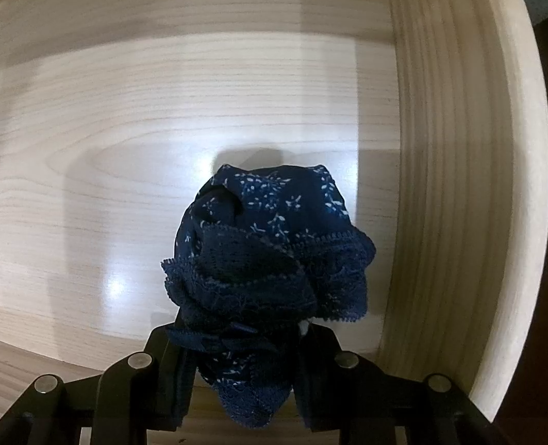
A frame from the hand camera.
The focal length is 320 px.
> Calculate the distance from the point at (136, 198) to the wooden drawer at (438, 127).
[A] 108 mm
[B] 163 mm
A
> Checking: how far is the point at (380, 121) from my camera right now?
[A] 156 mm
[B] 220 mm
[C] 111 mm
[D] 309 mm
C
> How far away does the wooden drawer at (438, 127) sit from the point where this was shot?
[A] 87 mm
[B] 43 mm
A
> What distance is the point at (476, 65) from the camera at?
[A] 63 mm
[B] 35 mm
[C] 113 mm
A
> how far away is the point at (209, 267) from the camera in this shot
[A] 75 mm
[B] 44 mm
[C] 129 mm
[D] 222 mm
A
> What's the distance to the point at (363, 153) from the camera position?
[A] 241 mm
[B] 519 mm
[C] 52 mm
[D] 112 mm
D
> From the camera, how far is the point at (327, 136)?
[A] 79 mm
[B] 56 mm
[C] 111 mm
C
> Now find how far the point at (380, 121) is from the point at (209, 267).
[A] 41 mm
[B] 21 mm
[C] 82 mm
[D] 10 mm
C
